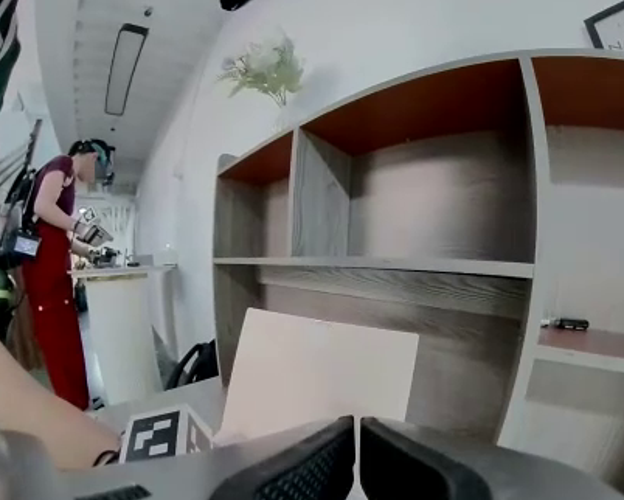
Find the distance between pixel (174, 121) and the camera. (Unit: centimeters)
193.9 cm
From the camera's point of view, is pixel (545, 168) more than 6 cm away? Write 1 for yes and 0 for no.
1
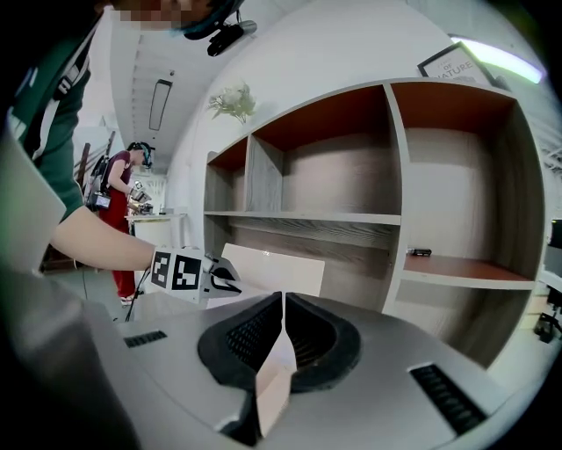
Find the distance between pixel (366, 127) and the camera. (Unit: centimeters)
23.7 cm
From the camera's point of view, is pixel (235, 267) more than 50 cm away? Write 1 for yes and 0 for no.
0
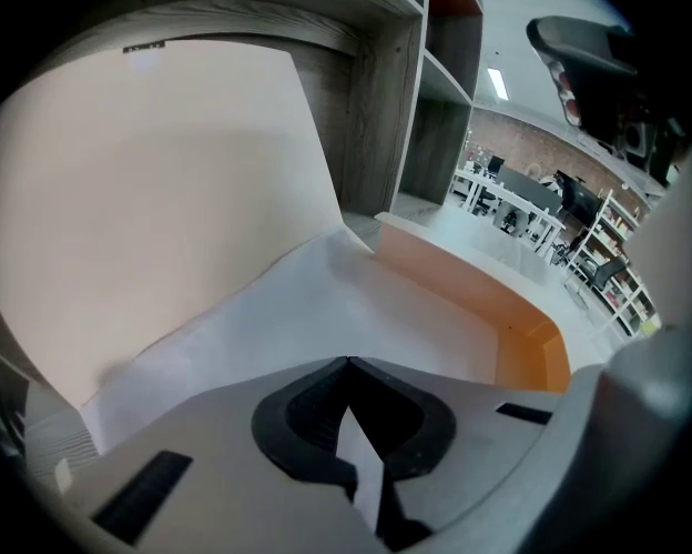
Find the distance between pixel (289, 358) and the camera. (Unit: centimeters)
12.6 cm
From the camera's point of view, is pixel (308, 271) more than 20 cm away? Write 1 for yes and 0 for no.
0
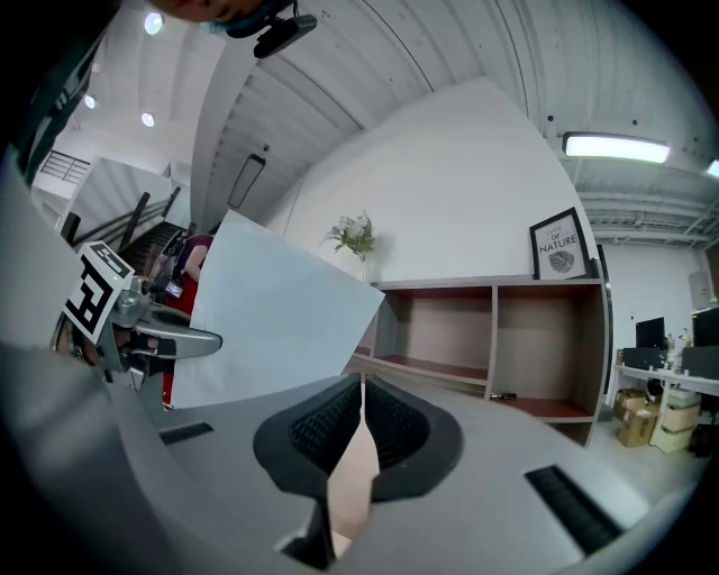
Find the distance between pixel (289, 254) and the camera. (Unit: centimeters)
19.5 cm
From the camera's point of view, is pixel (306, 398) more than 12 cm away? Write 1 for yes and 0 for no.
0
